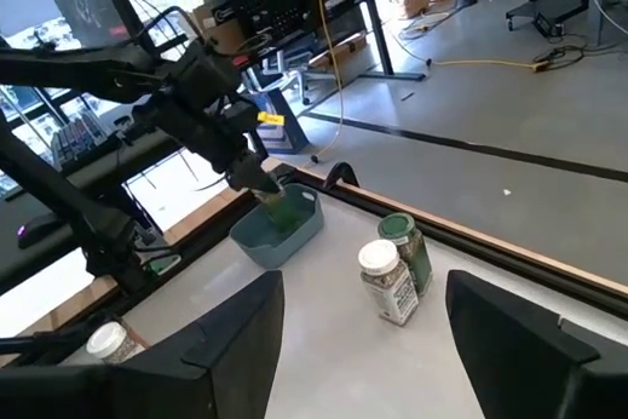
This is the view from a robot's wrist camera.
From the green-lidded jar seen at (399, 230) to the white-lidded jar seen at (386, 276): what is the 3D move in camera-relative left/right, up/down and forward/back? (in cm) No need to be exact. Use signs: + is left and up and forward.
[2, -5, -3]

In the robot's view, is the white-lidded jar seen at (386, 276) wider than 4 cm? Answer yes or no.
yes

